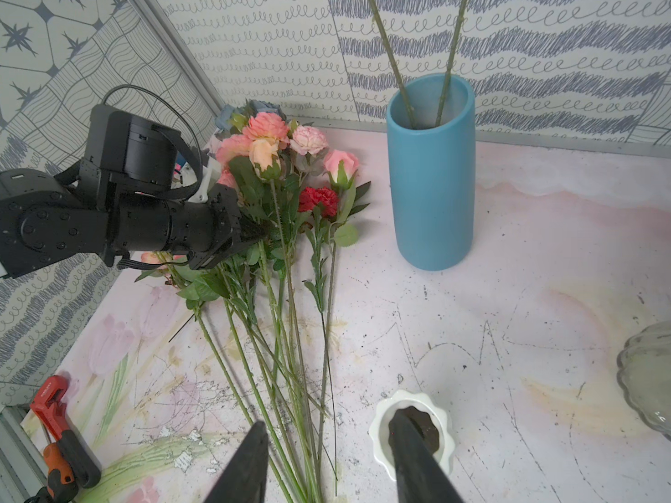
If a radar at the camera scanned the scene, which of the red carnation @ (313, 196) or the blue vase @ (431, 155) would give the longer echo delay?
the red carnation
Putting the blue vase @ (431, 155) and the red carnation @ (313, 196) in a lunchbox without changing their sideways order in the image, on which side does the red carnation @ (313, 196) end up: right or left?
left
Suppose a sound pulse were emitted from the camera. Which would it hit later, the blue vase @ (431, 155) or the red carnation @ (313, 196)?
the red carnation
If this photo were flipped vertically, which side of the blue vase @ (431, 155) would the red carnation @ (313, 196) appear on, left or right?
left
